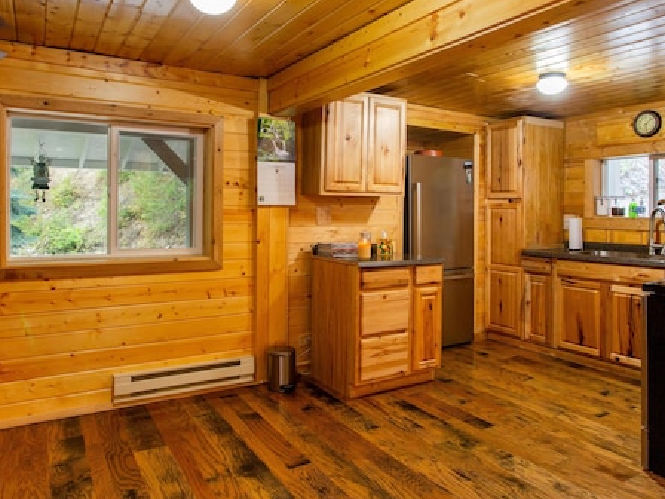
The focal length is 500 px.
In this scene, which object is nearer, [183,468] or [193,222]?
[183,468]

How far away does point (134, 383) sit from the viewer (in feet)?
10.8

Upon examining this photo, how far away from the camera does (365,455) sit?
2672 millimetres

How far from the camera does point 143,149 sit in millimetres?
3416

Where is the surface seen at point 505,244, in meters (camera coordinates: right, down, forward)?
(1.69, -0.06, 4.93)

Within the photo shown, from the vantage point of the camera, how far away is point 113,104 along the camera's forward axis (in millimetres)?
3169

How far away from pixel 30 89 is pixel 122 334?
5.23 ft

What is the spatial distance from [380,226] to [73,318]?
94.9 inches

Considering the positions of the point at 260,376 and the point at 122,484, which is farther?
the point at 260,376

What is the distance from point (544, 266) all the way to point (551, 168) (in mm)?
1053

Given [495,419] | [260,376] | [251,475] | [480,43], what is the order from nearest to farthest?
1. [480,43]
2. [251,475]
3. [495,419]
4. [260,376]

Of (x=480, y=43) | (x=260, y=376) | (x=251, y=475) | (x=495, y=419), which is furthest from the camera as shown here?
(x=260, y=376)

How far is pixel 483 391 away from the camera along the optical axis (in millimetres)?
3629

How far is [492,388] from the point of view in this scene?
3691 mm

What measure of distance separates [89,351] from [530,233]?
3.86m

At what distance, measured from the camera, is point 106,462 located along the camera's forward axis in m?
2.60

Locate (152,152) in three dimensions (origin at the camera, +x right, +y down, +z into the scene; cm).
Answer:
(-124, -67, 345)

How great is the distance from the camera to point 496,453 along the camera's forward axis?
270cm

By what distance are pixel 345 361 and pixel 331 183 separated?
1.26m

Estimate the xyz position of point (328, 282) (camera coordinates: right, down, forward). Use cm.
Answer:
(-3, 24, 365)

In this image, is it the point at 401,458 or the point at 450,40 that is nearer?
the point at 450,40

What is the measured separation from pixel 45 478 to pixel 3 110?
6.57 ft

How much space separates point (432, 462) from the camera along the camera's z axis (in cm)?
260
